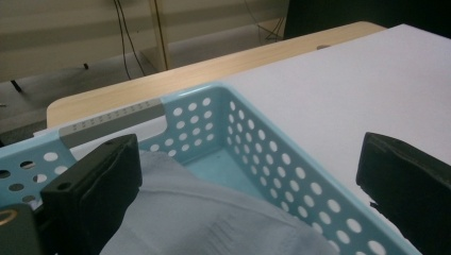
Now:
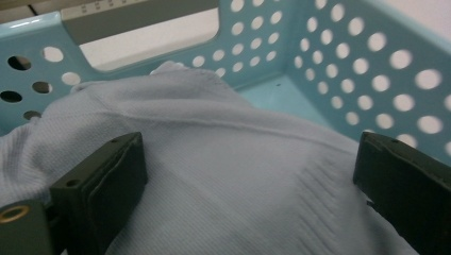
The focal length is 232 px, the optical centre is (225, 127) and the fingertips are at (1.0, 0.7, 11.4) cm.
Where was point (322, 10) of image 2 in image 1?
[234, 111]
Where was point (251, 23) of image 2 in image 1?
[190, 120]
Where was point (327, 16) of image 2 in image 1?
[237, 115]
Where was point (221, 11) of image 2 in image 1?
[167, 116]
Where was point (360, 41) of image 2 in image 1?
[254, 133]
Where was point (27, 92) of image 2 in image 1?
[28, 183]
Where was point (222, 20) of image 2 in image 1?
[169, 121]
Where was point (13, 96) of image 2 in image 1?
[17, 186]
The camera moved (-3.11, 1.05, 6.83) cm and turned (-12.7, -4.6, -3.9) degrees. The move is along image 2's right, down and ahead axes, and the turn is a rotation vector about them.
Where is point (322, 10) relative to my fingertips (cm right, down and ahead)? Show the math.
In image 1: (234, 111)
Lens distortion: small
Without the rotation = (234, 111) rotated by (12.7, 4.6, 3.9) degrees = (257, 59)
Parallax in x = 257 - 322 = -65 px
Pixels from centre = 257 - 225 = 32 px
Depth = (focal length * move right - pixels from centre * move ahead) / parallax = (232 * (-3.11) - 32 * 6.83) / (-65) = (-721.52 - 218.56) / (-65) = -940.08 / (-65) = 14.5 cm
Right of the camera = (x - centre x) * depth / focal length = (322 - 225) * 14.5 / 232 = 6.1 cm
Down from the camera = (y - centre y) * depth / focal length = (10 - 127) * 14.5 / 232 = -7.3 cm
Offset = (right, down, depth) - fingertips = (6.1, -7.3, 14.5) - (1.0, 0.7, 11.4) = (5.1, -8.0, 3.1) cm
Between the fingers? no
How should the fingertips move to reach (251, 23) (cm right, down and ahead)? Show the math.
In image 1: (190, 120)
Lens distortion: small
Without the rotation = (190, 120) rotated by (12.7, 4.6, 3.9) degrees = (210, 66)
Parallax in y = 66 - 23 = 43 px
Pixels from centre = 66 - 127 = -61 px
Depth = (focal length * move down - pixels from centre * move ahead) / parallax = (232 * 1.05 - (-61) * 6.83) / 43 = (243.6 - (-416.63)) / 43 = 660.23 / 43 = 15.4 cm
Right of the camera = (x - centre x) * depth / focal length = (251 - 225) * 15.4 / 232 = 1.7 cm
Down from the camera = (y - centre y) * depth / focal length = (23 - 127) * 15.4 / 232 = -6.9 cm
Offset = (right, down, depth) - fingertips = (1.7, -6.9, 15.4) - (1.0, 0.7, 11.4) = (0.7, -7.6, 4.0) cm
Between the fingers? no
